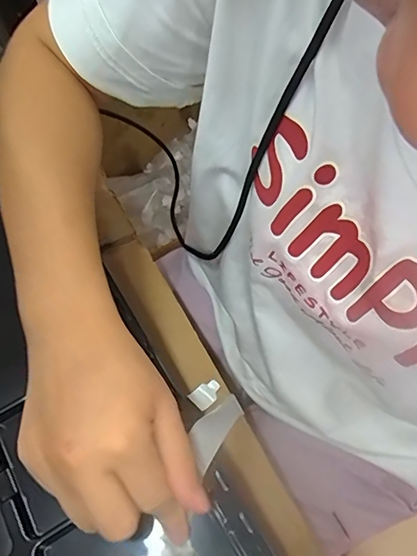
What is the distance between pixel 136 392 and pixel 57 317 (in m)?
0.06

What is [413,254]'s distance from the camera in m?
0.26

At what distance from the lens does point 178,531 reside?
0.904ft

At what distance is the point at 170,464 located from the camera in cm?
25.6

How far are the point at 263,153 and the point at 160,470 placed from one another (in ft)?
0.66

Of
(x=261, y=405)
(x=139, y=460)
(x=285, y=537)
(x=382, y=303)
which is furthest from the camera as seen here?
(x=261, y=405)

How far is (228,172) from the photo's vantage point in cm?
36.1

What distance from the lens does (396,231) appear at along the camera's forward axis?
0.26m

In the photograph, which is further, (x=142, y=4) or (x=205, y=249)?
(x=205, y=249)

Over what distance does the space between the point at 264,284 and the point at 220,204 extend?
0.07 m

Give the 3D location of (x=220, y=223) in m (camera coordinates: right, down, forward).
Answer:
(0.010, -0.046, 0.408)

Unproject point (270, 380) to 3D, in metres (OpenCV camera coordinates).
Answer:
(0.059, 0.097, 0.454)

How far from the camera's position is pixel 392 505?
1.518 feet

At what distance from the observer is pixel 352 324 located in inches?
12.28

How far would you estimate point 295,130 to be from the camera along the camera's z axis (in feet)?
0.93

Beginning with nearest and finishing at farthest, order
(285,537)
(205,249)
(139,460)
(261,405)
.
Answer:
(139,460) < (285,537) < (205,249) < (261,405)

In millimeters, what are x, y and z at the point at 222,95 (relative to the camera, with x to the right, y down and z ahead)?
(9, -117, 310)

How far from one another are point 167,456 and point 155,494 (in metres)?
0.02

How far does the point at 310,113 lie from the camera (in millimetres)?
270

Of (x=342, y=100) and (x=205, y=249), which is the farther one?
(x=205, y=249)

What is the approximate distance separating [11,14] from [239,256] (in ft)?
1.33

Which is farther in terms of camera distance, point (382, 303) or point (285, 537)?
point (285, 537)

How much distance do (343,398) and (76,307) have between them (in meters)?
0.26
